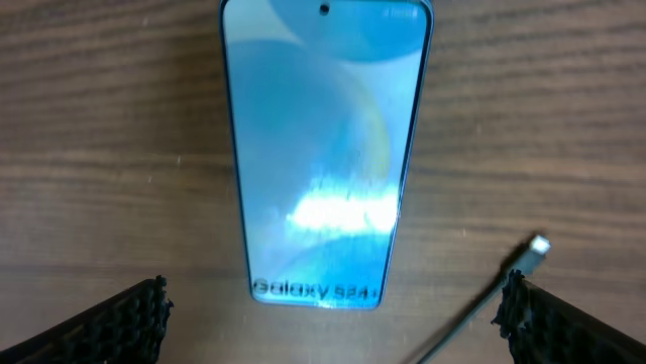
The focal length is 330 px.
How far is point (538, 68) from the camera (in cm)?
12.8
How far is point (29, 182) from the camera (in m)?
0.162
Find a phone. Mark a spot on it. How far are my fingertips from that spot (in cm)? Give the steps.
Where the fingertips would meet: pixel (320, 299), depth: about 9.5 cm
Phone: pixel (326, 57), depth: about 12.0 cm
Ahead = object depth - fingertip depth = 12.0 - 9.5 = 2.5 cm
Right of the fingertips: about 0.2 cm
Down from the fingertips: about -8.0 cm
Total distance = sqrt(ahead^2 + right^2 + down^2) = sqrt(2.5^2 + 0.2^2 + (-8.0)^2) = 8.4 cm
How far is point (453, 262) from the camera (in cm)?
18.0
